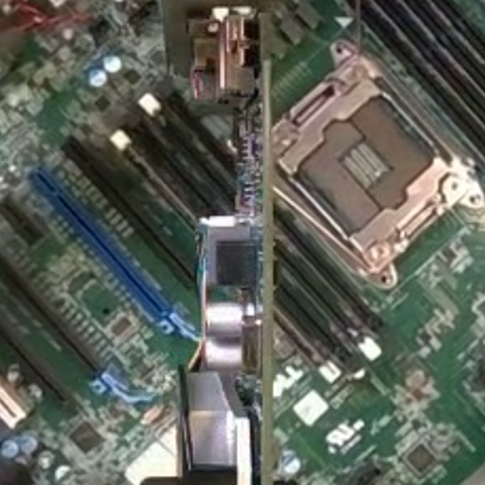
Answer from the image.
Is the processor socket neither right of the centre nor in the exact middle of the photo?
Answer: no
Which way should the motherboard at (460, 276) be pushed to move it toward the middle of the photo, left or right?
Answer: left
